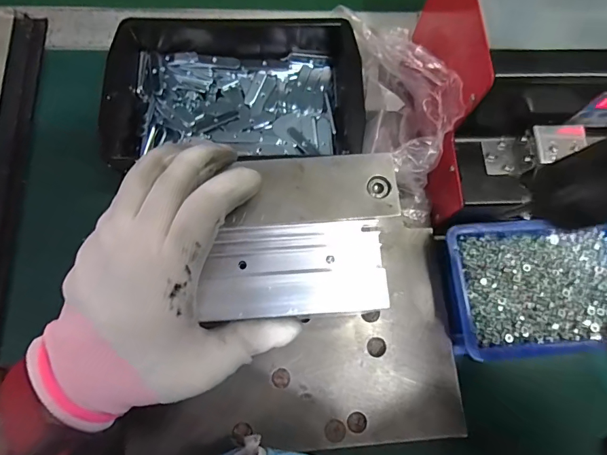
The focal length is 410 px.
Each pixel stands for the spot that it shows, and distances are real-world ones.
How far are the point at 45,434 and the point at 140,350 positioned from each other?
57 millimetres

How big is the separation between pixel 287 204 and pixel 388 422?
183 mm

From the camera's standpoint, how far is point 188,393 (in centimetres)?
21.2

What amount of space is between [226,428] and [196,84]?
0.955 ft

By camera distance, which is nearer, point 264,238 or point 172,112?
point 264,238

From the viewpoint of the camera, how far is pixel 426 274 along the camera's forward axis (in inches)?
13.09

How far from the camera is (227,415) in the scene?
0.994 feet

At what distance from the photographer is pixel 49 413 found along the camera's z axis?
0.650 ft

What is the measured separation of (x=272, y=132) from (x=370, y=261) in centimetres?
18.5

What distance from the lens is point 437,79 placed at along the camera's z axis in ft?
0.928

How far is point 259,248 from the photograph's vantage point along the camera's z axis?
0.235 metres

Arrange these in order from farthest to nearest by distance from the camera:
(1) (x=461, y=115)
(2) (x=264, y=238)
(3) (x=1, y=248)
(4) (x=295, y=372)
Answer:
(3) (x=1, y=248) → (4) (x=295, y=372) → (1) (x=461, y=115) → (2) (x=264, y=238)

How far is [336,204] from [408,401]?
0.547 ft

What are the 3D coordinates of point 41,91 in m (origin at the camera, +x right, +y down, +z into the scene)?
(-0.250, -0.130, 0.387)

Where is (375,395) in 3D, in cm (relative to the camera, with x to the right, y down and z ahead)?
(5.3, 12.3, 31.1)

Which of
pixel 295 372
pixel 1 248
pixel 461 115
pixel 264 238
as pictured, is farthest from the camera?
pixel 1 248

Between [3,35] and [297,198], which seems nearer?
[297,198]

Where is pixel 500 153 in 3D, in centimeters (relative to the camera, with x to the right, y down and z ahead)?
(14.2, -5.4, 29.4)

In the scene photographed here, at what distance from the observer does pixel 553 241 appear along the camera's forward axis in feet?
1.090

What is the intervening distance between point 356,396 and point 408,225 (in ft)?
0.454

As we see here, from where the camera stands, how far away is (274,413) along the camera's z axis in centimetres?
30.4

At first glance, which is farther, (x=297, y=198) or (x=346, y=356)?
(x=346, y=356)

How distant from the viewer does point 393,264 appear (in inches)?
13.12
